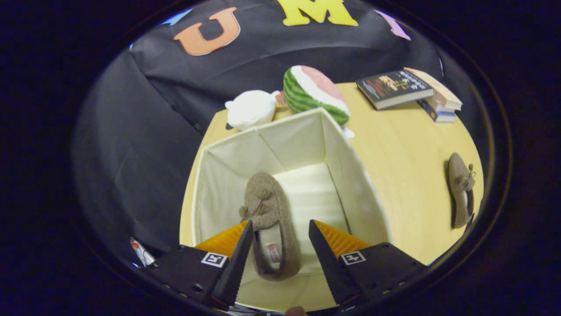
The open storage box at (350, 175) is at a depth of 15.9 centimeters.
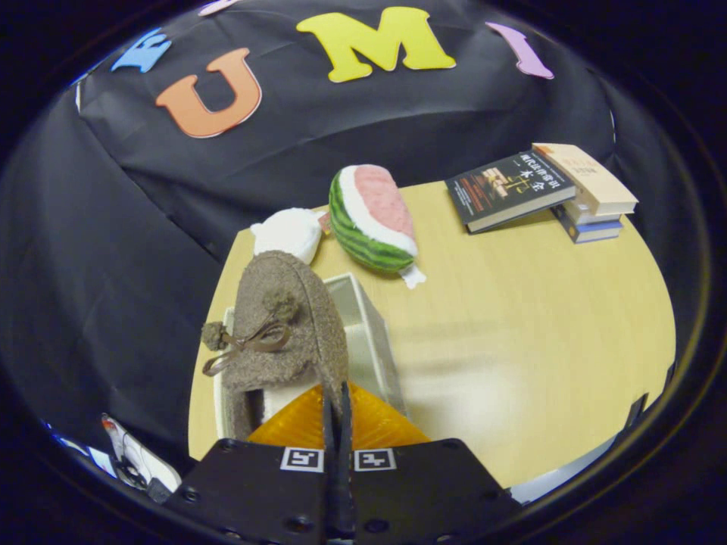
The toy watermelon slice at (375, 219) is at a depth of 39.4 centimeters.
